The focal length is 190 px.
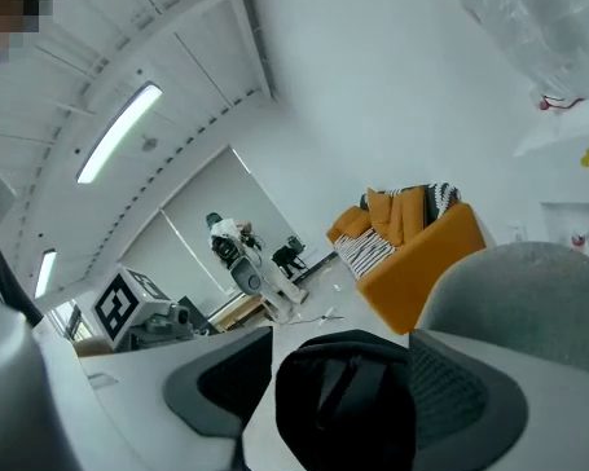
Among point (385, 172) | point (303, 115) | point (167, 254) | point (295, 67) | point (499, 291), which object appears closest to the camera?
point (499, 291)

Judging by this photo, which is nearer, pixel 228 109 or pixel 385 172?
pixel 385 172

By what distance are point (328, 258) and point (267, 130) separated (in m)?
2.181

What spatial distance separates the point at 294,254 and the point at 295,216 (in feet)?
1.921

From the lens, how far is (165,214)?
328.6 centimetres

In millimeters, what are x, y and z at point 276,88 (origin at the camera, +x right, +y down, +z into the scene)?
(-338, -2054, 2443)

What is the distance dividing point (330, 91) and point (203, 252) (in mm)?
3095

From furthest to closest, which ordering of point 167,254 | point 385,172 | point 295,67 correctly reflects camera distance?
1. point 167,254
2. point 295,67
3. point 385,172

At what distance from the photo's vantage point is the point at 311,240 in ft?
10.043

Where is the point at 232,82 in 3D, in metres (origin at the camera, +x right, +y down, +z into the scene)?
(-0.899, -1.974, 2.222)

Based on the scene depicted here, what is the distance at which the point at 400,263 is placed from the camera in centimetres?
75.5

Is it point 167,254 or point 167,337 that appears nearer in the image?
point 167,337

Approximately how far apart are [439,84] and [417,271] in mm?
764

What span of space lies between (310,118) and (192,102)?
4.948 ft

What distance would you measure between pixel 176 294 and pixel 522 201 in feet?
14.653

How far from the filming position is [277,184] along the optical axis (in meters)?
2.969

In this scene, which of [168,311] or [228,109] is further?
[228,109]

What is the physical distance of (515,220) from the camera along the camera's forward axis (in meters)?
0.451

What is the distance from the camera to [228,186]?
316.1 cm

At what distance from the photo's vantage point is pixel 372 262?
3.994 ft

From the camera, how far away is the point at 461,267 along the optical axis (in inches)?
8.01

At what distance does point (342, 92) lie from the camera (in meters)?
1.122

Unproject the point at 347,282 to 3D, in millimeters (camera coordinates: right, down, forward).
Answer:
(552, 508, 2001)
